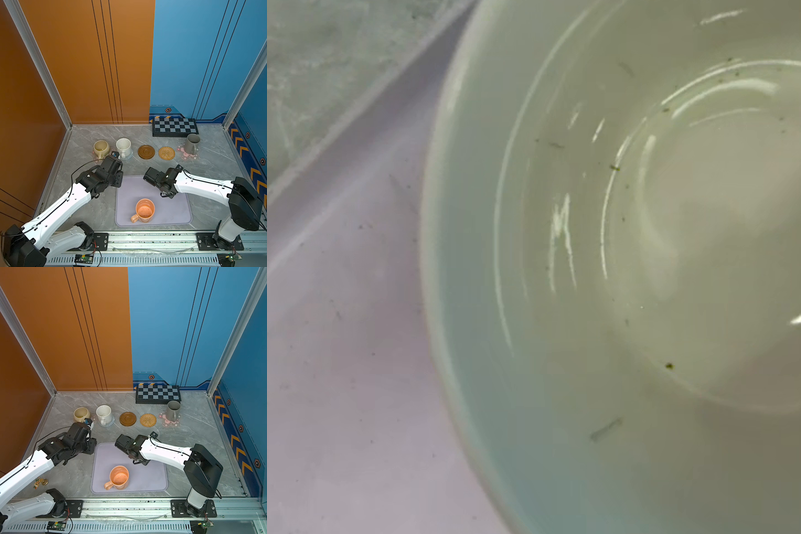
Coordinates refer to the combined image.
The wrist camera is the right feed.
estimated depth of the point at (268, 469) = 0.178m
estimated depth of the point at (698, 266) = 0.155m
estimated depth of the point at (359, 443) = 0.173m
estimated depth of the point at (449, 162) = 0.077m
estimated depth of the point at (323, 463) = 0.175m
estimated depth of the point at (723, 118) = 0.154m
